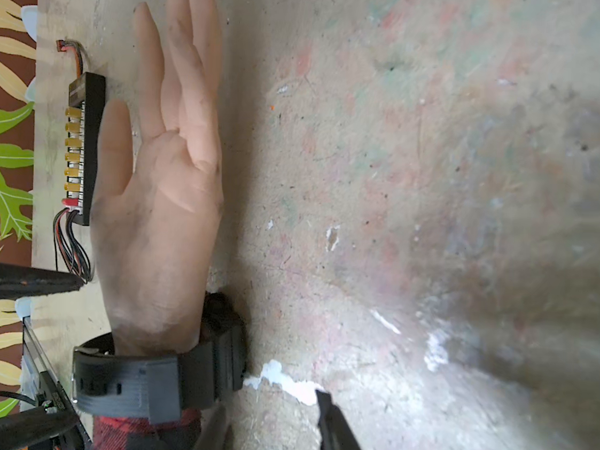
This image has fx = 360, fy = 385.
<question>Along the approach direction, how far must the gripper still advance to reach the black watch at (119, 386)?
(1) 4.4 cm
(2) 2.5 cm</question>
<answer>1</answer>
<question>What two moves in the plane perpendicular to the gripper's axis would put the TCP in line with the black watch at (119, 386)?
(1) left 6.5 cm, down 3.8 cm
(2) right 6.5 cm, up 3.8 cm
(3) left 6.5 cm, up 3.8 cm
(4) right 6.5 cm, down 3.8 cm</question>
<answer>1</answer>
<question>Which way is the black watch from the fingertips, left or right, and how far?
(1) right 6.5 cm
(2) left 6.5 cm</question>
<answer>2</answer>
